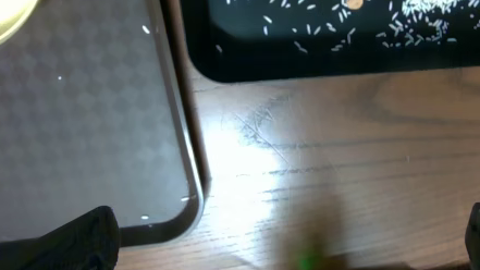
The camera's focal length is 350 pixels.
how much do we shift the wrist sideways to center the fingers on the black tray seen at (x=236, y=54)
(Unit: cm) left 3.8cm
Distance of the black tray seen at (x=236, y=54) from the lens (cm)? ~26.9cm
